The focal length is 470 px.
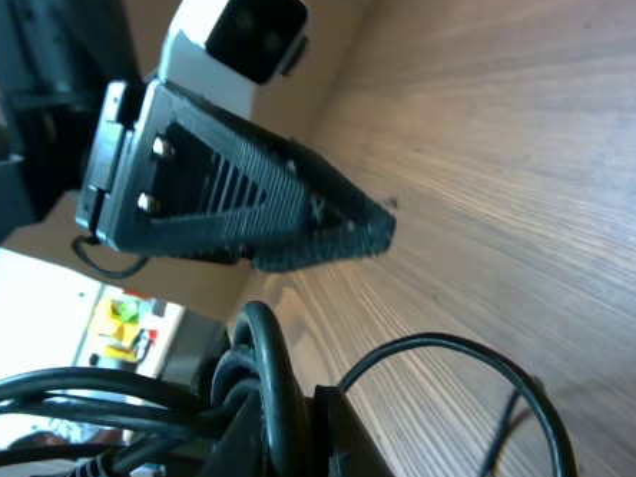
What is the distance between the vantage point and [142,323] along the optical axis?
2281 mm

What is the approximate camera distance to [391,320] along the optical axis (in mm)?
473

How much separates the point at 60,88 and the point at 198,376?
7.958 feet

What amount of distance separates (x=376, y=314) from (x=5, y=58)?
39.3cm

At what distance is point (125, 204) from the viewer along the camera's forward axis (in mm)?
168

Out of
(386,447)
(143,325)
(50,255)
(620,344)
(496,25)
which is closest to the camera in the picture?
(620,344)

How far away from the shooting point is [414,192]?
51.3cm

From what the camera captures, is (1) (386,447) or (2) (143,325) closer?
(1) (386,447)

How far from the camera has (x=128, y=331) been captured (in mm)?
2346

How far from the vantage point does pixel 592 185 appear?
32.2 cm

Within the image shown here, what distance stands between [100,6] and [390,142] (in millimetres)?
429

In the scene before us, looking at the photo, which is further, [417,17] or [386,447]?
[417,17]

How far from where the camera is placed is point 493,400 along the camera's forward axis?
33.5cm

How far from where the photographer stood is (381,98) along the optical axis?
66.6 cm

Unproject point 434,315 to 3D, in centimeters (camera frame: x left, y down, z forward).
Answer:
(-10.4, 6.9, 41.9)

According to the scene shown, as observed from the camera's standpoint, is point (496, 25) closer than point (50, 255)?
Yes

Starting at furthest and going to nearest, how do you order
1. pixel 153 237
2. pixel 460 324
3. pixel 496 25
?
pixel 496 25, pixel 460 324, pixel 153 237

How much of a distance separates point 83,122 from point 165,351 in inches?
79.12

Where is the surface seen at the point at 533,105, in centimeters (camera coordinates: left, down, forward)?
(-18.2, -11.3, 39.8)

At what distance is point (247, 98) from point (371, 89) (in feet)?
1.76

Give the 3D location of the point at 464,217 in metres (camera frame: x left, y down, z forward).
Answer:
(-0.133, -0.019, 0.426)

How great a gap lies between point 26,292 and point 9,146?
8.058 ft

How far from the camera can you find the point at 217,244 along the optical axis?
157 millimetres
